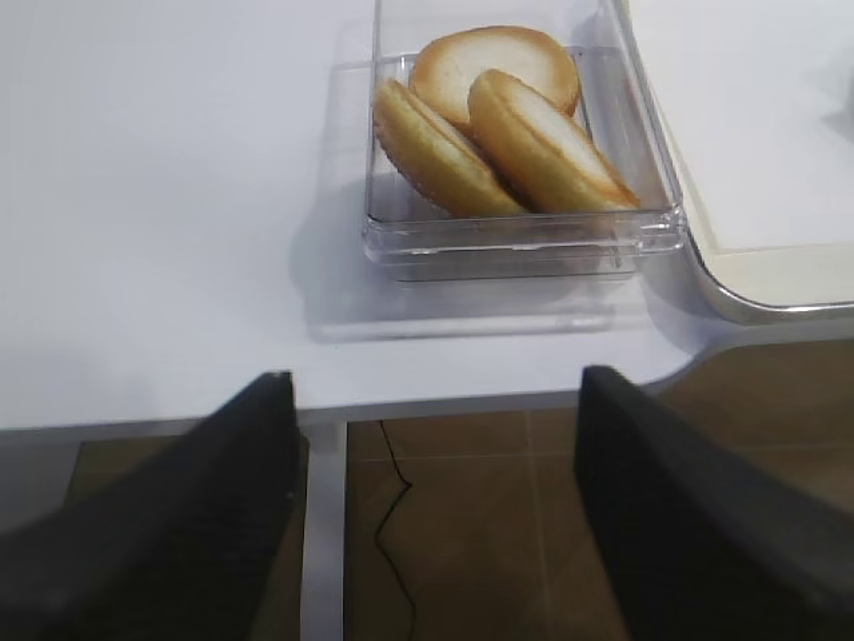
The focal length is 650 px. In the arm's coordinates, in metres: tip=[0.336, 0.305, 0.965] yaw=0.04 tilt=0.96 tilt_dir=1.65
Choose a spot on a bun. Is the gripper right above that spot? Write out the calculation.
Bun: at (424, 147)
Spot straight below the gripper: (447, 584)
Offset right in the image ≈ -0.004 m
Offset up in the image ≈ 0.147 m
Image right, in the arm's axes = (cos(yaw), sin(yaw)) = (cos(0.04), sin(0.04)) = (0.999, 0.040)
Image up, in the arm's axes = (-sin(yaw), cos(yaw)) = (-0.040, 0.999)
Move = offset right × image right + offset up × image up = -0.004 × (0.999, 0.040) + 0.147 × (-0.040, 0.999) = (-0.010, 0.147) m
New position = tip + move = (0.336, 0.305) + (-0.010, 0.147) = (0.326, 0.452) m
Length of the move = √((-0.010)² + 0.147²) = 0.147 m
Lined up (within 0.02 m)? 0.147 ≥ 0.02, so no
